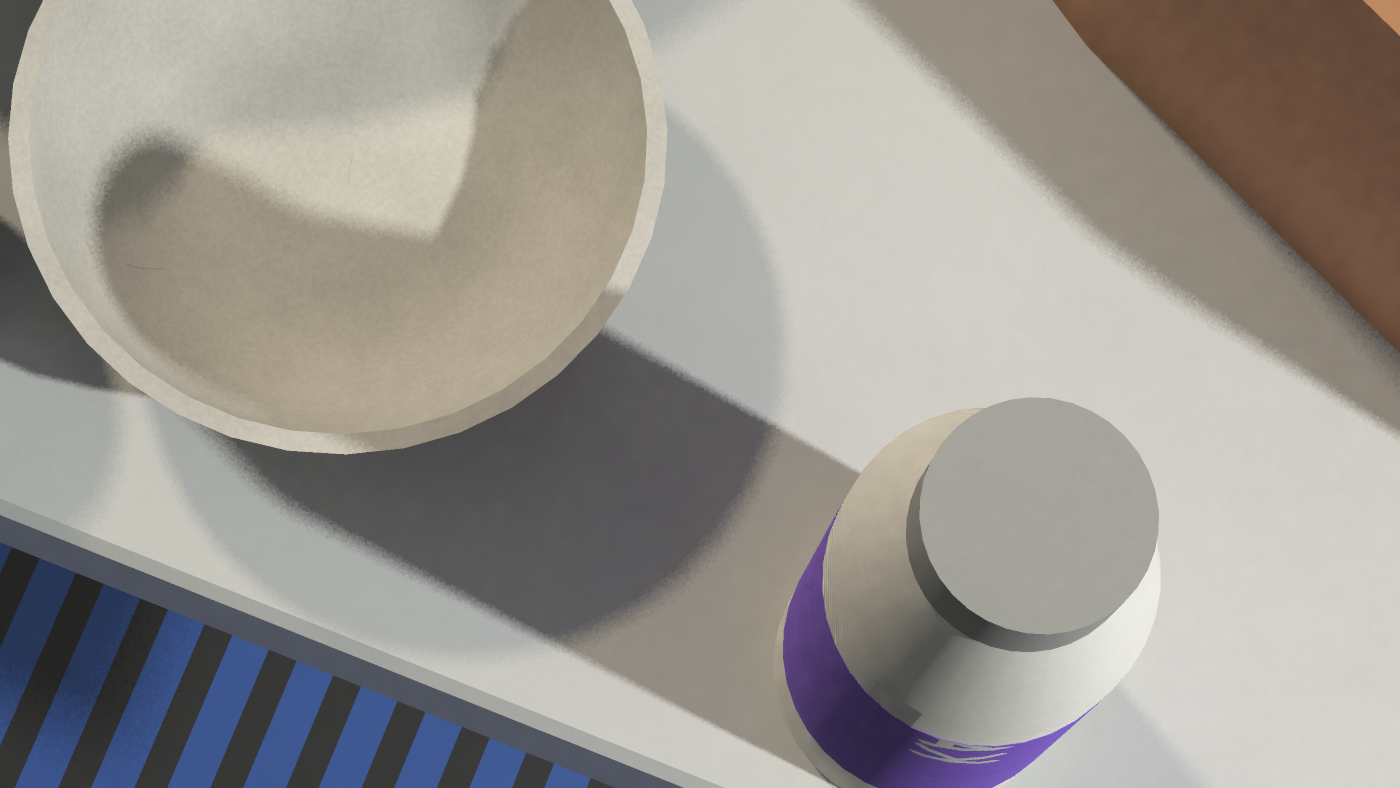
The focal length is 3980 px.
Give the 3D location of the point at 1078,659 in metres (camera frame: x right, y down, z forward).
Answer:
(0.049, 0.034, 0.511)

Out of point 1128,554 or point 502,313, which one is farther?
point 502,313

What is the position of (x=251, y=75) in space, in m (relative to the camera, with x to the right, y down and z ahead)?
(-0.069, -0.049, 0.613)

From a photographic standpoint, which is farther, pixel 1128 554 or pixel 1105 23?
pixel 1105 23

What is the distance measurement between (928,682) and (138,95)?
0.168 m

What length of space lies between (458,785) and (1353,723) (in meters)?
0.960

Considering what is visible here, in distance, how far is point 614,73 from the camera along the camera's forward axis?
59.9cm

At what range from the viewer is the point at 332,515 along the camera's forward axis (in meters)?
0.602

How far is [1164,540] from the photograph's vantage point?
24.06 inches

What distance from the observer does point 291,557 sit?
600 millimetres

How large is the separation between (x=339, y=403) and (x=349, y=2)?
6.6 cm

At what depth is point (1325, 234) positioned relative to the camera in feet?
2.000

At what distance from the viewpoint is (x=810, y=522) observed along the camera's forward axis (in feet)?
1.993

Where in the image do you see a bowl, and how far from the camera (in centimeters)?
(338, 201), 60.9 centimeters

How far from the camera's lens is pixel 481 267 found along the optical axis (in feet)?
1.996

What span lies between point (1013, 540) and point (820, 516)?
0.118 m

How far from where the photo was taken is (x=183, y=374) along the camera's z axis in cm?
58.5
